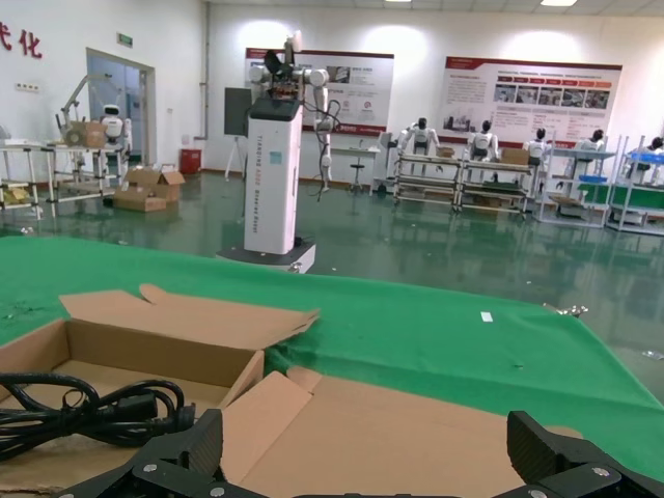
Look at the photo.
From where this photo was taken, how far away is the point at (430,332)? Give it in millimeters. It's roughly 630 mm from the lens.
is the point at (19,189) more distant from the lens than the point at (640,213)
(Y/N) N.
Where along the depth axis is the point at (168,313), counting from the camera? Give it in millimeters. The camera is 602 mm from the point at (168,313).
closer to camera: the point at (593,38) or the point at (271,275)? The point at (271,275), I think.
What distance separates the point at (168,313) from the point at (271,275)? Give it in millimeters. Looks like 252 mm.
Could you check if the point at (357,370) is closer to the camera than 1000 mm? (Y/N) Y.
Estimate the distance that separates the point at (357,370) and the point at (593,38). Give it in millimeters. approx 7113 mm
